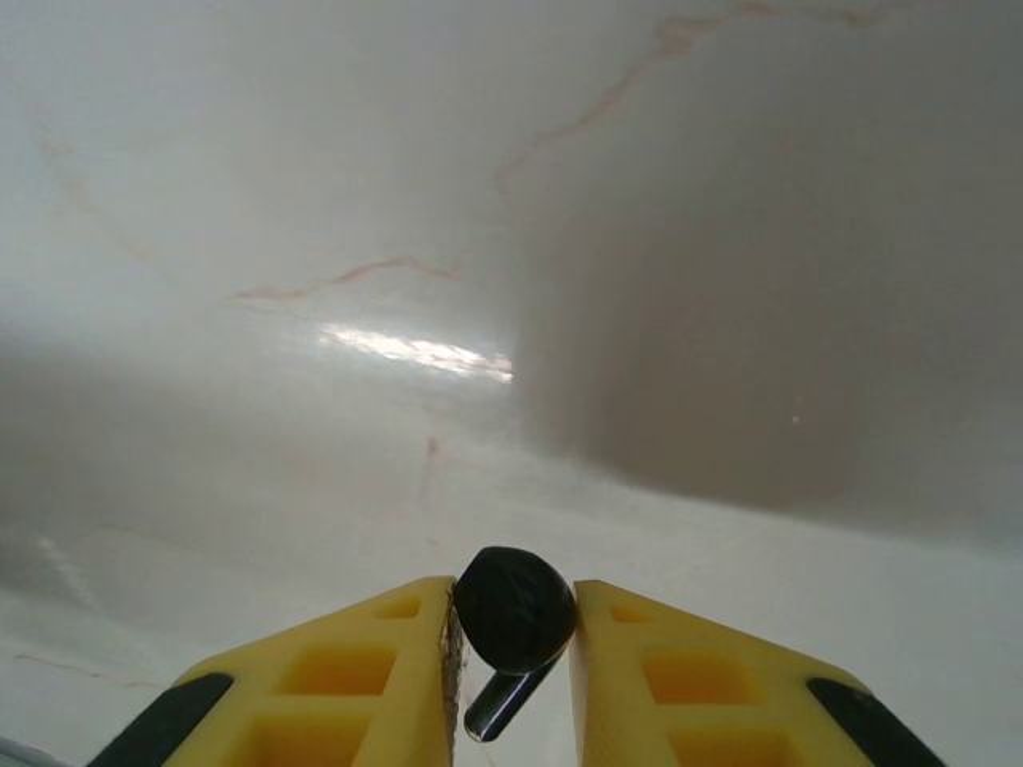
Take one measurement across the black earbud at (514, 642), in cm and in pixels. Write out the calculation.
Real span ≈ 1.3 cm
Endpoints: (471, 646), (572, 637)
Span in pixels = sqrt((572 - 471)^2 + (646 - 637)^2) = 101 px
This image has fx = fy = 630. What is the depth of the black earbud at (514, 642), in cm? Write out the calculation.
Depth = focal length * real span / span in pixels = 630 * 1.3 / 101 = 8.1 cm
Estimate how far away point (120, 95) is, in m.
0.102
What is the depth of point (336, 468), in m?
0.127
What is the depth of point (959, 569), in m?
0.097
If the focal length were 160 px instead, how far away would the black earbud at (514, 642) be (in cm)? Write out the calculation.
Depth = focal length * real span / span in pixels = 160 * 1.3 / 101 = 2.1 cm
